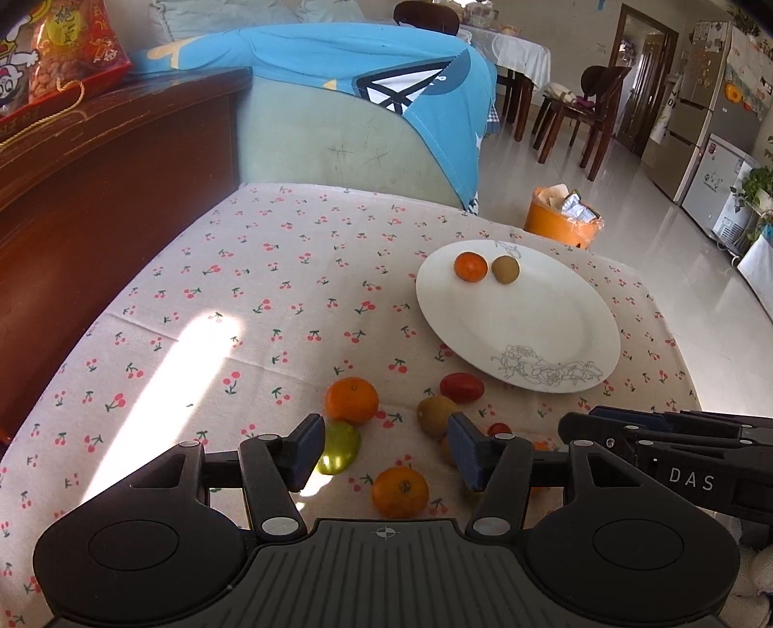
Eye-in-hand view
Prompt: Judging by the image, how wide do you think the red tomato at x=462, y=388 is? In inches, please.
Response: 0.9 inches

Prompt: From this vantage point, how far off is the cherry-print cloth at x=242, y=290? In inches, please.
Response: 11.8 inches

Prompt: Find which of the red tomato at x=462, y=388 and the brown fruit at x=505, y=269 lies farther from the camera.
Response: The brown fruit

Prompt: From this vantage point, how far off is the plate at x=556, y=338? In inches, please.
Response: 12.0 inches

